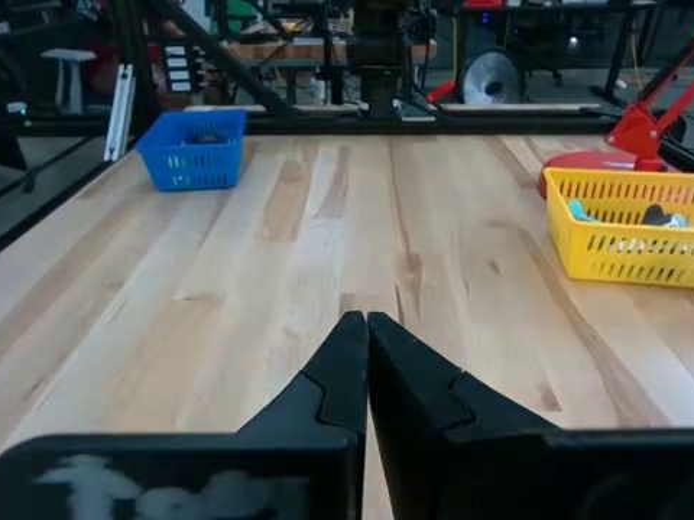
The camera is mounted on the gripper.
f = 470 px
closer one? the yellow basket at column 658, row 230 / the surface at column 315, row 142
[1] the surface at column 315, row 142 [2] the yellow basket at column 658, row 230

2

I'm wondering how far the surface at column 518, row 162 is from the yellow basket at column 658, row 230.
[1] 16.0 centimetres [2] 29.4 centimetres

2

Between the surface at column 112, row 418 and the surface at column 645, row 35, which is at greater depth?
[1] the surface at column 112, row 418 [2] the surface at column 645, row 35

2

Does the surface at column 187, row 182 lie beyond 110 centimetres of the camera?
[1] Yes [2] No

2

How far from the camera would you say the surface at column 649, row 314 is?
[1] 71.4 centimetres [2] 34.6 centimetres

2

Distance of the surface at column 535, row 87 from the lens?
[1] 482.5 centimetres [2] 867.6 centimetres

1

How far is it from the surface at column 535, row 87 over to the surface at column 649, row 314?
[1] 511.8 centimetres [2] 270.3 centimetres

1

